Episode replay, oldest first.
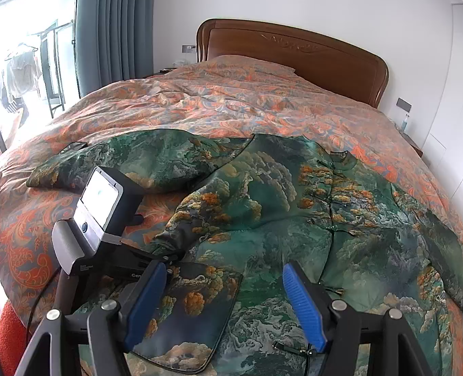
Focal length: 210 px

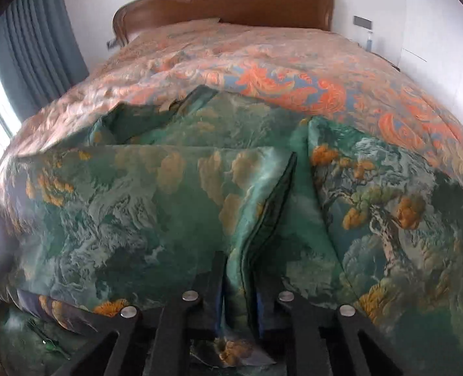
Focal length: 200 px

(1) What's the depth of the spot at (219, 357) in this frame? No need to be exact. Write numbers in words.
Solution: Seven centimetres
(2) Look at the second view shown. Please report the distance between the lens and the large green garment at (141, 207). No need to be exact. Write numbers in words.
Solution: Twelve centimetres
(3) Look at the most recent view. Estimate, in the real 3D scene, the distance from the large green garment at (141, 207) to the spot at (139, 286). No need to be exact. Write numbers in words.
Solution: Five centimetres
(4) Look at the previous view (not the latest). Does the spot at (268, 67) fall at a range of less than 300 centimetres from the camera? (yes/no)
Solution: Yes
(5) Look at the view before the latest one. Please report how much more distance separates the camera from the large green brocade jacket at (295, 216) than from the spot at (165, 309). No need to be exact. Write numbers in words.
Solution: Twelve centimetres
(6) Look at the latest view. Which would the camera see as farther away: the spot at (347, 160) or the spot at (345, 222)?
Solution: The spot at (347, 160)
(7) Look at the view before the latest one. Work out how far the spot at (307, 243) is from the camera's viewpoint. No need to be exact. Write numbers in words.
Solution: Twenty-eight centimetres
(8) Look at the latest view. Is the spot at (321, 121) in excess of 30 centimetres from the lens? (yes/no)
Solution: No
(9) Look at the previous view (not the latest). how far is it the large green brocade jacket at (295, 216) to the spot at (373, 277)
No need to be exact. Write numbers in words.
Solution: Sixteen centimetres
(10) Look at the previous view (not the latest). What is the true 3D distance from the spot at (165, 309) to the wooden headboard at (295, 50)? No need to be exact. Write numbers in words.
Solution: Two hundred ten centimetres
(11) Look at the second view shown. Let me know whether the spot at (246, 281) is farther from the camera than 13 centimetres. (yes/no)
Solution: No
